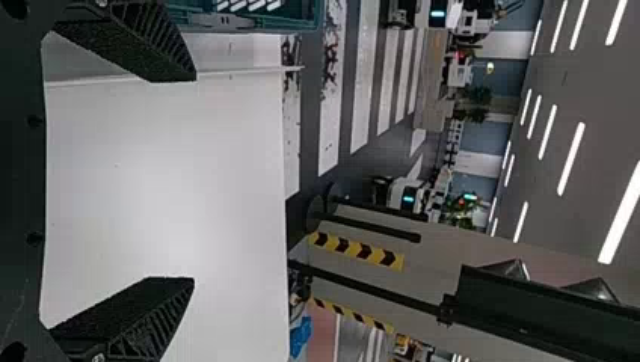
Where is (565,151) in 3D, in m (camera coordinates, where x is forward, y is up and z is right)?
(5.790, 0.499, 4.374)

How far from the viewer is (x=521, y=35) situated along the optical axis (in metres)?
12.626

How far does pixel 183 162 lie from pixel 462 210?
10329mm

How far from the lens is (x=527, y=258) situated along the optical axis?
2.562 meters

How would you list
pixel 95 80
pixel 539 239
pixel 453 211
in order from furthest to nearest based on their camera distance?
1. pixel 453 211
2. pixel 539 239
3. pixel 95 80

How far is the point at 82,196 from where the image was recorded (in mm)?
331

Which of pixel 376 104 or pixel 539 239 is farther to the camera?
pixel 539 239

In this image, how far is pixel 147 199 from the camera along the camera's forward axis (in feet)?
1.310

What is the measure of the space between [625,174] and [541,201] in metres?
3.449

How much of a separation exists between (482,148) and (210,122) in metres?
15.397

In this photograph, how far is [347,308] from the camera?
9.222 ft

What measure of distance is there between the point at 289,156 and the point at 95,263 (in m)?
1.874

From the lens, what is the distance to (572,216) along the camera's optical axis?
15.788ft

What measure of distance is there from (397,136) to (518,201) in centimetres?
566.0

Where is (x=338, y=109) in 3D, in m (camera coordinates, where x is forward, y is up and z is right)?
(2.859, 0.613, 0.163)

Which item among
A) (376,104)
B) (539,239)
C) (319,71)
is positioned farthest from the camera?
(539,239)

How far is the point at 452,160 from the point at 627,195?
11664 mm

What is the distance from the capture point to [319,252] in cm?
280.7

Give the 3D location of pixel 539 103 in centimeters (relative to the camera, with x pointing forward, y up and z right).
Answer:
(896.4, 210.9, 605.8)

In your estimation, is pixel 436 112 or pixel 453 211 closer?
pixel 436 112

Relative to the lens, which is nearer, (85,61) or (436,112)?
(85,61)

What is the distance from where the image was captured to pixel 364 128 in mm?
3632

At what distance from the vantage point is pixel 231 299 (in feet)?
1.956
